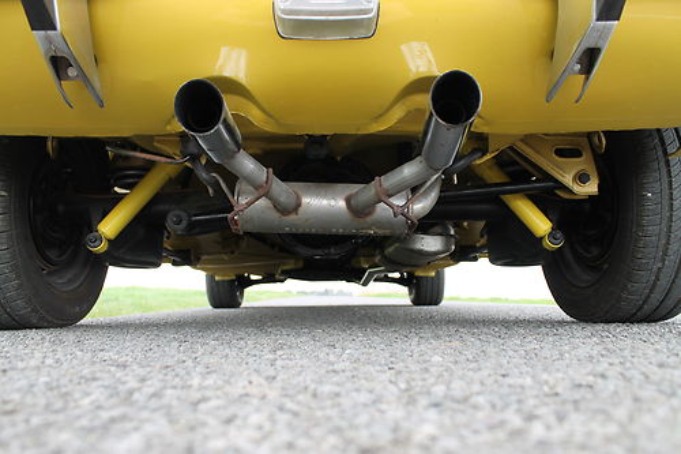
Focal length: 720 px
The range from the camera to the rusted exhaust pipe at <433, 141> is 4.6 feet.
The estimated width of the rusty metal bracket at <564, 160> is 0.4 feet.
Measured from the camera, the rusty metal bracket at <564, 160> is 5.6 feet away.
